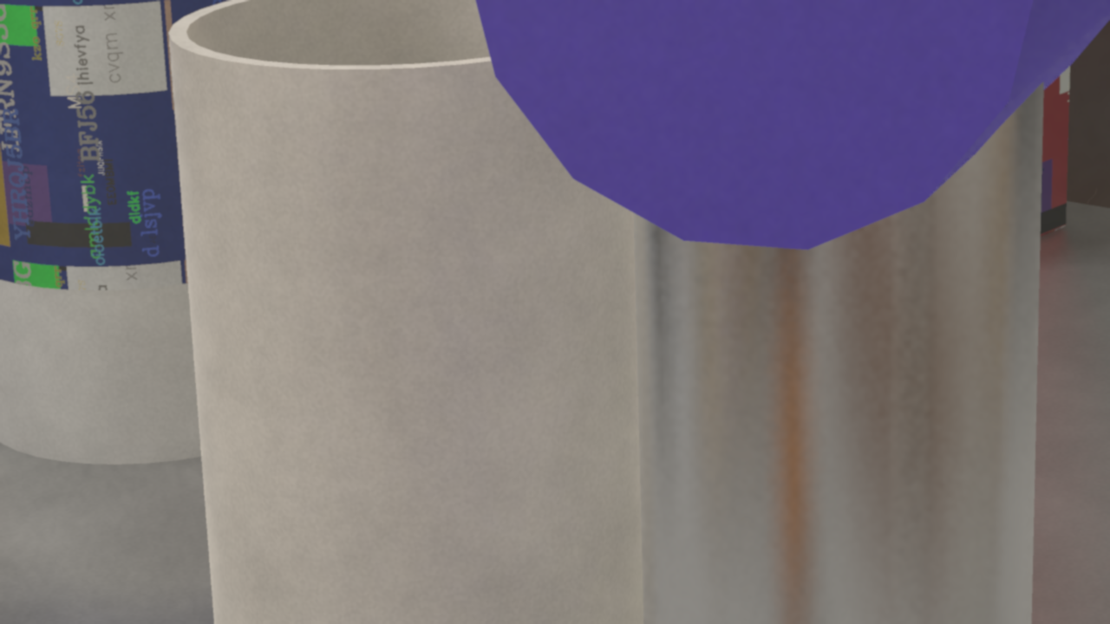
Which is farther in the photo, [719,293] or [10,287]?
[10,287]

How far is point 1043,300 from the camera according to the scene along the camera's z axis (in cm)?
67.7

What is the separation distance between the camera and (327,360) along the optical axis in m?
0.44

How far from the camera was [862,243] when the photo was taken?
0.30 meters

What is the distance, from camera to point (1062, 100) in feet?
2.38

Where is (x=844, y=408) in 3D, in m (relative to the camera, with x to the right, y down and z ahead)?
(0.033, 0.011, 0.306)

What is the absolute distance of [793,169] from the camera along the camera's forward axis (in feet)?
0.94

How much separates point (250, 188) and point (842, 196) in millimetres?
174

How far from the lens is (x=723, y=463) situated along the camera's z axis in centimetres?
31.3

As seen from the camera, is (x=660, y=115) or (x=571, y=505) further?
(x=571, y=505)

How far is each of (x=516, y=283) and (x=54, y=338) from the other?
172 mm

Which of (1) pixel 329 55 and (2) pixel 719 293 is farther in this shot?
(1) pixel 329 55

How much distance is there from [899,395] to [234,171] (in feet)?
0.55

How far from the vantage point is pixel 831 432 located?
0.31 meters

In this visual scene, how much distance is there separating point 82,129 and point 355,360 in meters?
0.15

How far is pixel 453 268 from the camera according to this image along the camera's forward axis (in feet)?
1.43

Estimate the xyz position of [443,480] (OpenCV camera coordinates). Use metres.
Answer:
(-0.019, 0.028, 0.447)

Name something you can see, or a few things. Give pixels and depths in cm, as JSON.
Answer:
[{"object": "mug", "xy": [400, 328], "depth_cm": 43.8}]
